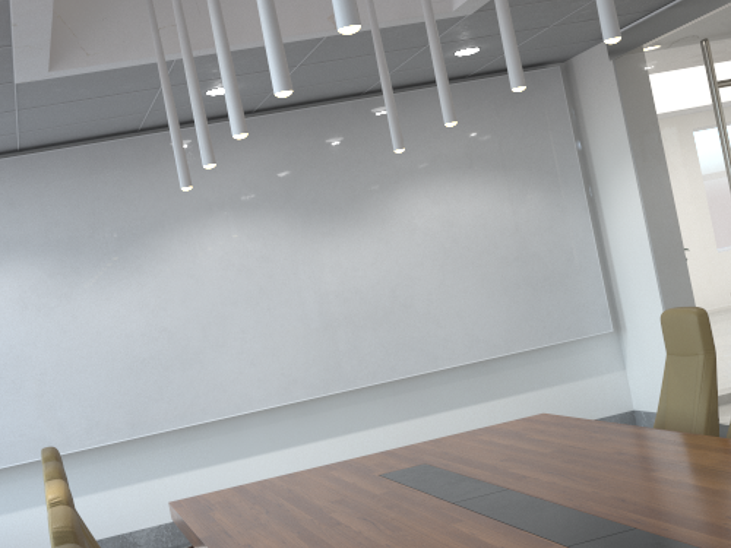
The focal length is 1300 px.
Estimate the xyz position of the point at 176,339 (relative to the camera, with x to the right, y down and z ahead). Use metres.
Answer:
(-1.58, 0.55, 10.83)

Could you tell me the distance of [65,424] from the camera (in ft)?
34.7

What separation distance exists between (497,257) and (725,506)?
282 inches

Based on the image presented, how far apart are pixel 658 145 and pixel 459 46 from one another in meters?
1.93

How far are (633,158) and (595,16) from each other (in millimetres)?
1634

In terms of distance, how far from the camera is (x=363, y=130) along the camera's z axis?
37.2 ft

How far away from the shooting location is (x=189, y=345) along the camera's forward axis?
427 inches

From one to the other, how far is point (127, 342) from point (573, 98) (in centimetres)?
466

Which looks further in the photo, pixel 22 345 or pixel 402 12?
pixel 22 345

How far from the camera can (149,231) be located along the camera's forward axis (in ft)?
35.5

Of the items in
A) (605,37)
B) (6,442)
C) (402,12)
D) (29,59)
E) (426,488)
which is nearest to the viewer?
(605,37)

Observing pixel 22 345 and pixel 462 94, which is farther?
pixel 462 94

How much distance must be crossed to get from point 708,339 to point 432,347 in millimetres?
4597

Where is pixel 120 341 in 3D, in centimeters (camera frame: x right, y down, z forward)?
(-203, 56, 1072)

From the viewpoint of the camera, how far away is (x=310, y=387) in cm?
1110

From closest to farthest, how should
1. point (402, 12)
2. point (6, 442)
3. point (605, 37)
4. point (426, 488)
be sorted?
point (605, 37)
point (426, 488)
point (402, 12)
point (6, 442)

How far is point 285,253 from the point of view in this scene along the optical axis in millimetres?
11103

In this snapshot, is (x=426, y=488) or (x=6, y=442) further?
(x=6, y=442)

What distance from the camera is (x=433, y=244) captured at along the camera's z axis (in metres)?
11.4

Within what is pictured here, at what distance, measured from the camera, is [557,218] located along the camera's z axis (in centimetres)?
1175

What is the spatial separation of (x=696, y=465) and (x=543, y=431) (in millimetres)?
1811

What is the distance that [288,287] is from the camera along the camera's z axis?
1110 centimetres

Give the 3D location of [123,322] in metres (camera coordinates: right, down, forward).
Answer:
(-2.01, 0.40, 10.73)
